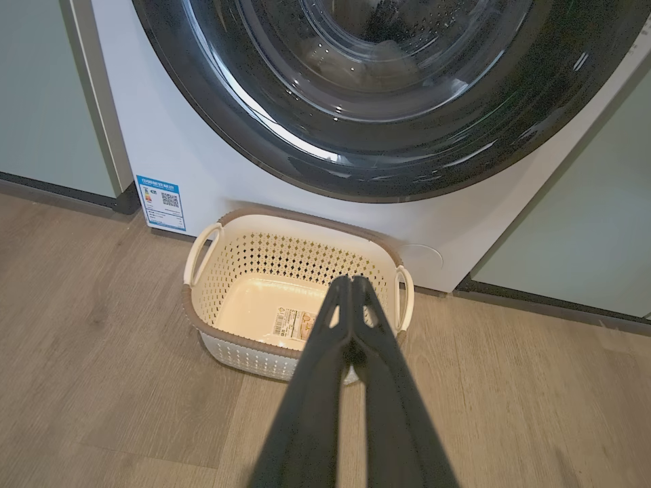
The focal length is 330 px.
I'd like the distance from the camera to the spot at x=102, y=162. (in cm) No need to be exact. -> 53 cm
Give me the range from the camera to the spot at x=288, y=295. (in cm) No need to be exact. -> 60 cm
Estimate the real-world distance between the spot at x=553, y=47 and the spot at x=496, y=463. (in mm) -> 558 mm
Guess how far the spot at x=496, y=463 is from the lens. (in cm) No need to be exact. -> 48 cm
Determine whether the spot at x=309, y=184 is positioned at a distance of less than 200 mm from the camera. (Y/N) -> N
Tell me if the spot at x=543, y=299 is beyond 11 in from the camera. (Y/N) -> Y
